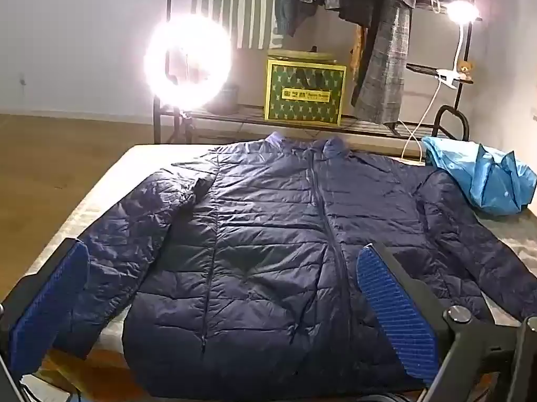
Width-wise, the yellow patterned box comes in at 0.338 m.
From where the picture was taken, the navy quilted jacket is about 0.506 m away.
The range from the camera to the yellow patterned box is 1.336 m.
